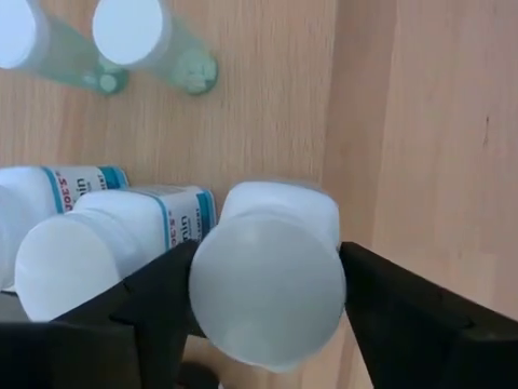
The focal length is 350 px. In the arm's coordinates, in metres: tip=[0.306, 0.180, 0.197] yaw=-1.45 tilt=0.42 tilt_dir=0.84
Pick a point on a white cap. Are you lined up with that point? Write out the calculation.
White cap: at (266, 283)
Where the gripper would land: (270, 258)
Offset right in the picture ≈ 0.004 m
Offset up in the picture ≈ -0.001 m
Picture right, in the arm's axes = (cos(yaw), sin(yaw)) = (cos(-1.45), sin(-1.45)) = (0.121, -0.993)
Picture up, in the arm's axes = (-sin(yaw), cos(yaw)) = (0.993, 0.121)
Move = offset right × picture right + offset up × picture up = 0.004 × (0.121, -0.993) + (-0.001) × (0.993, 0.121) = (-0.001, -0.004) m
New position = tip + move = (0.306, 0.180) + (-0.001, -0.004) = (0.305, 0.176) m
Length of the move = √((-0.001)² + (-0.004)²) = 0.004 m
Lined up (within 0.02 m)? 0.004 < 0.02, so yes
